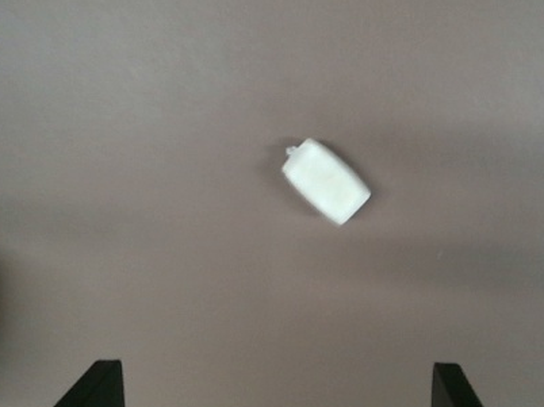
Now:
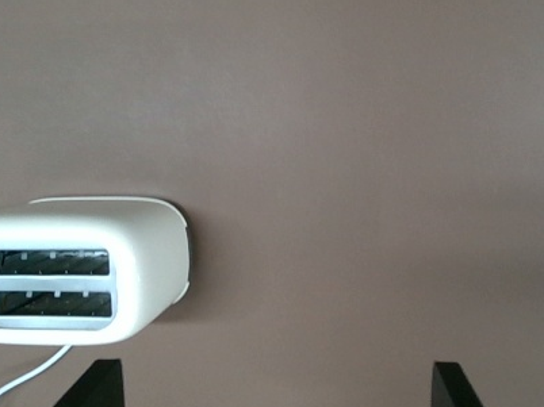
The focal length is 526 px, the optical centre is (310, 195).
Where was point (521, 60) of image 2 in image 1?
[501, 68]
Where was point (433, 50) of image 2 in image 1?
[372, 38]
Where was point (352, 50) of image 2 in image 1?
[247, 24]
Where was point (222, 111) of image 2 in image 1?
[37, 99]
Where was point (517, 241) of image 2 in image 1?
[463, 326]
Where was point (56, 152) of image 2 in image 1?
out of view
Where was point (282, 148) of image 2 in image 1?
[129, 164]
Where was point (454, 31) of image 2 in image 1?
[406, 12]
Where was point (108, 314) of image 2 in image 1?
out of view
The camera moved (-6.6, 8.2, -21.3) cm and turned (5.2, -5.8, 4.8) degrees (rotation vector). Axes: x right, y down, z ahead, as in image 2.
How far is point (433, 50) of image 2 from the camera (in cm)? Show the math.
In image 1: (372, 38)
Lens distortion: small
Without the rotation = (372, 38) rotated by (-5.2, 5.8, -4.8) degrees = (413, 80)
Parallax in y = 80 − 50 = 30 px
Pixels from centre = 80 − 195 = -115 px
Depth = (focal length × move down − pixels from centre × move ahead) / parallax = (526 × 8.2 − (-115) × (-21.3)) / 30 = (4313.2 − 2449.5) / 30 = 1863.7 / 30 = 62.1 cm
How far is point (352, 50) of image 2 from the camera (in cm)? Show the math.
In image 1: (247, 24)
Lens distortion: small
Without the rotation = (247, 24) rotated by (-5.2, 5.8, -4.8) degrees = (290, 80)
Parallax in x = 290 − 352 = -62 px
Pixels from centre = 290 − 310 = -20 px
Depth = (focal length × move right − pixels from centre × move ahead) / parallax = (526 × (-6.6) − (-20) × (-21.3)) / (-62) = (-3471.6 − 426) / (-62) = -3897.6 / (-62) = 62.9 cm
